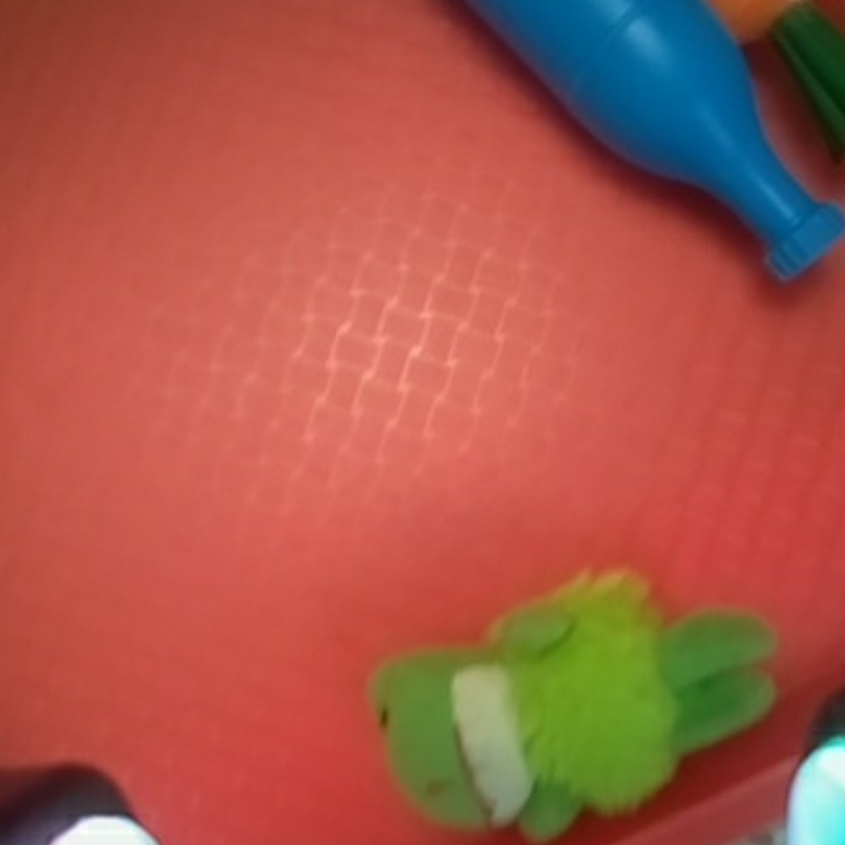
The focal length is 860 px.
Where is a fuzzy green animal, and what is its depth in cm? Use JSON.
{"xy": [554, 722], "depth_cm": 15.5}
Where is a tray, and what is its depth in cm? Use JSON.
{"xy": [187, 334], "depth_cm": 18.8}
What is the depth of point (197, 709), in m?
0.188
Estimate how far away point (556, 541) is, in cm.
18.6
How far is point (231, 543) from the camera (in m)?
0.188
